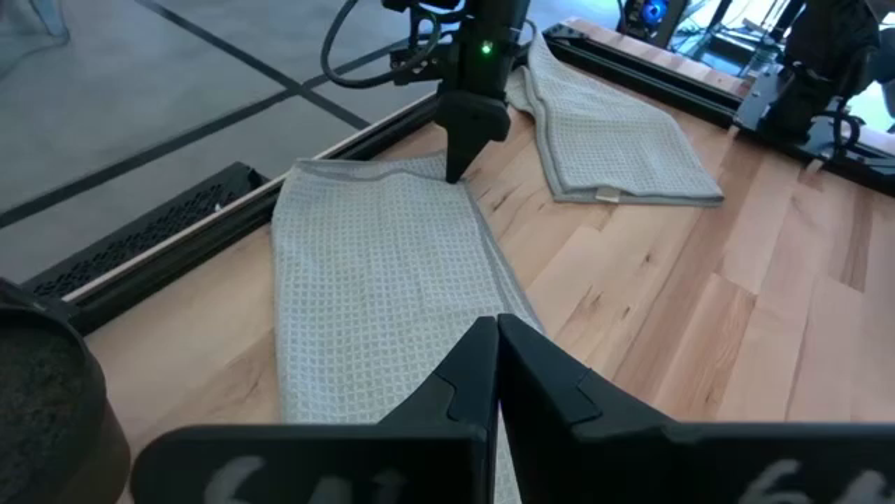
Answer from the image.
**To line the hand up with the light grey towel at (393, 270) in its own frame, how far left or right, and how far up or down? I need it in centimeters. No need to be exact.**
6 to the left and 9 down

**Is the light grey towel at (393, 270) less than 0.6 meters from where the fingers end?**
yes

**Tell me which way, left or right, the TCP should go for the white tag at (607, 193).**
right

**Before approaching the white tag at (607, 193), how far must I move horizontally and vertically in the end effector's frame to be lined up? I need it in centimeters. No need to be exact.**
16 to the right and 5 down

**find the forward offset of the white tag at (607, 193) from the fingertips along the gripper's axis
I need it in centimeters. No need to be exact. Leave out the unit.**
40

